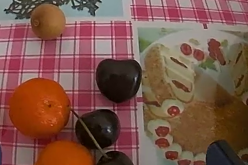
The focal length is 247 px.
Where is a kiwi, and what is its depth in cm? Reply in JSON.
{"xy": [48, 21], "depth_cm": 15.9}
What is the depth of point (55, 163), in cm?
11.6
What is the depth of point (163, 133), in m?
0.153
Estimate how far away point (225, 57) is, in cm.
17.4
